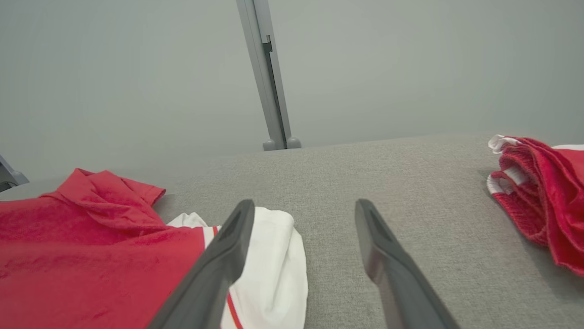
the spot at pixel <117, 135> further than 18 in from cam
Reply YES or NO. YES
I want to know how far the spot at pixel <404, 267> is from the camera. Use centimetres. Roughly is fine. about 7 cm
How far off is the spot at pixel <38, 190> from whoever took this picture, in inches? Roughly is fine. about 17 in
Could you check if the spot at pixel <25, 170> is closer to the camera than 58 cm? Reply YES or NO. NO
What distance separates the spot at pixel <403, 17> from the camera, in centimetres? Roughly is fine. about 56 cm
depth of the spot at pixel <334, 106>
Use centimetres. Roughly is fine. about 69 cm
